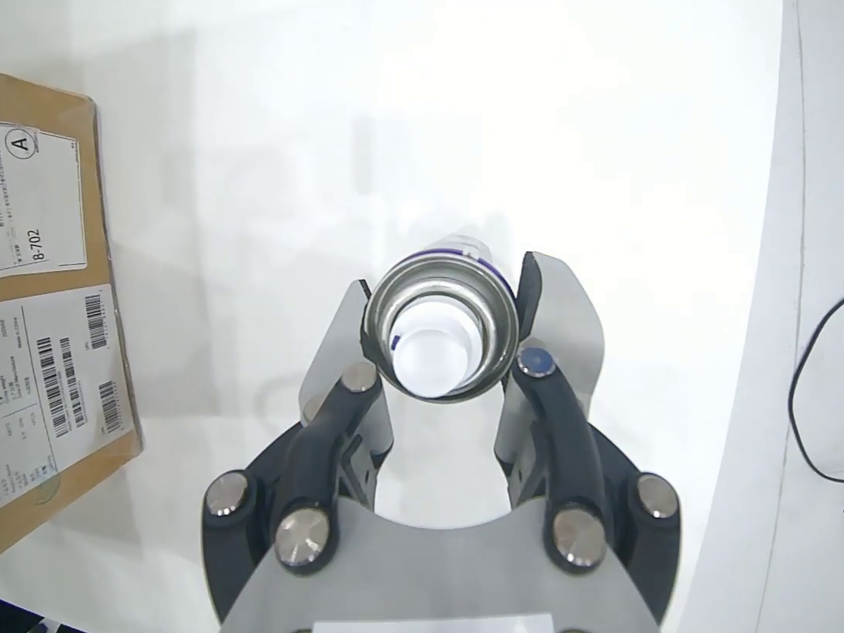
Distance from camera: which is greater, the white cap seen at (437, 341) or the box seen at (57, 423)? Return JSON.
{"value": "box"}
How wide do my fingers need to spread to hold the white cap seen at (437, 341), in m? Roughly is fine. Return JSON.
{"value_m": 0.02}
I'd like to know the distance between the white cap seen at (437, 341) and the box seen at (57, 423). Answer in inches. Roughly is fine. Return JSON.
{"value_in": 10}
